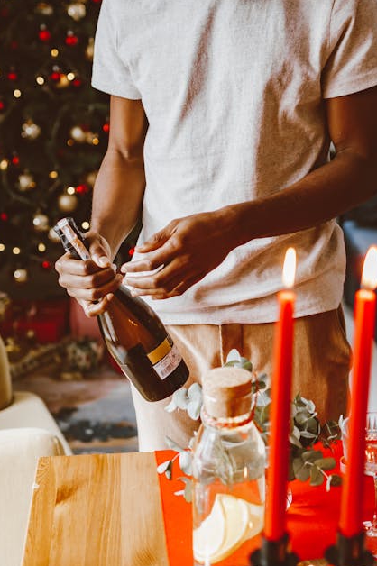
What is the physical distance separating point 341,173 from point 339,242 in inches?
7.5

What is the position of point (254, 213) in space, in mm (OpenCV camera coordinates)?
(93, -99, 1160)

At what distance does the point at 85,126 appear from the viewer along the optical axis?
134 inches

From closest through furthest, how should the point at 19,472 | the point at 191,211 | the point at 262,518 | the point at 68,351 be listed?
the point at 262,518 < the point at 191,211 < the point at 19,472 < the point at 68,351

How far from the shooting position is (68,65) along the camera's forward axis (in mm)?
3405

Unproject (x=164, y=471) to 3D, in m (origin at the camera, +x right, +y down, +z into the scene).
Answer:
(-0.03, 0.26, 1.17)

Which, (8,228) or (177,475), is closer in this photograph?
(177,475)

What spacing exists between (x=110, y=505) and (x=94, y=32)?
8.94 ft

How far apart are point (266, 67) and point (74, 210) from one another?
91.3 inches

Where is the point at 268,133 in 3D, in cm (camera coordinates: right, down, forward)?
(13, -23, 128)

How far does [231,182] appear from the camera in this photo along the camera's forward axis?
1.30m

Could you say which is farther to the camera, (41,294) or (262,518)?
(41,294)

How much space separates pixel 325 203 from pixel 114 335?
40 cm

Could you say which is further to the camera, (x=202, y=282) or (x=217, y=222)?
(x=202, y=282)

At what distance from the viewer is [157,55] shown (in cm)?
131

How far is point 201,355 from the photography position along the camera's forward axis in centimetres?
142

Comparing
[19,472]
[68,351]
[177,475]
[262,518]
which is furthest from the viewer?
[68,351]

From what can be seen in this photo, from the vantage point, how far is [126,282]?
1.14 meters

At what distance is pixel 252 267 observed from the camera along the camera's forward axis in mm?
1360

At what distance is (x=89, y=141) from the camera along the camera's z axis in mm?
3431

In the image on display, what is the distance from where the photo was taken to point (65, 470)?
120cm

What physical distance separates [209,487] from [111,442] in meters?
2.07

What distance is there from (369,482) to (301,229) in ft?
1.22
